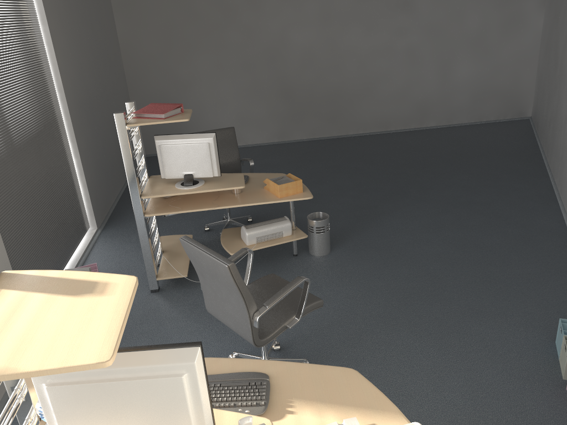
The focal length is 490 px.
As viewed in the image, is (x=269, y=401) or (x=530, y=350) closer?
(x=269, y=401)

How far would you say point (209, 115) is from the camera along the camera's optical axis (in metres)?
8.26

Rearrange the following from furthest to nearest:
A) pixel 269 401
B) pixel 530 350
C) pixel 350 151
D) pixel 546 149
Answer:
pixel 350 151 > pixel 546 149 > pixel 530 350 > pixel 269 401

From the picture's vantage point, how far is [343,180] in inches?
259

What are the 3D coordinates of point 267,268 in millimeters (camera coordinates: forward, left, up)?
(4515, 150, -517)

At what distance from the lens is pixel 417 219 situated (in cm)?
525

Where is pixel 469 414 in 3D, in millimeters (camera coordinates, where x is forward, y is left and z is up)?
(2796, -1058, -1149)

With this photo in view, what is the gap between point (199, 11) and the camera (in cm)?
764

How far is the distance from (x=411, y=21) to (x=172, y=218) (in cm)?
519

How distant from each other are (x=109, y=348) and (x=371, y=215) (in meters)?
4.47

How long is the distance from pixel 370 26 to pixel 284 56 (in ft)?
4.85

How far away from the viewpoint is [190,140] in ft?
13.1

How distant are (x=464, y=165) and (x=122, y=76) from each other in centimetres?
530

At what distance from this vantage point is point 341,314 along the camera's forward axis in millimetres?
3772

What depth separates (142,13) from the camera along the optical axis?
756 centimetres

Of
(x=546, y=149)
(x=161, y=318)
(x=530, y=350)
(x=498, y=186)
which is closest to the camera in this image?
(x=530, y=350)

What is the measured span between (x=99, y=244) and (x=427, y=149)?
5.00m

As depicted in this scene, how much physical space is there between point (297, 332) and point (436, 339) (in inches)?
38.6

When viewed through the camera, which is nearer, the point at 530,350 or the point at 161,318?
the point at 530,350

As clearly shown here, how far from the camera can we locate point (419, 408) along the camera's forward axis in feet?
9.40

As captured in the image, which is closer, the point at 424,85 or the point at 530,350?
the point at 530,350

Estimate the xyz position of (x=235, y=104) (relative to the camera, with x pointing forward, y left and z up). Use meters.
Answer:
(8.24, 0.80, 1.81)

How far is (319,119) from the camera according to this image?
850 cm
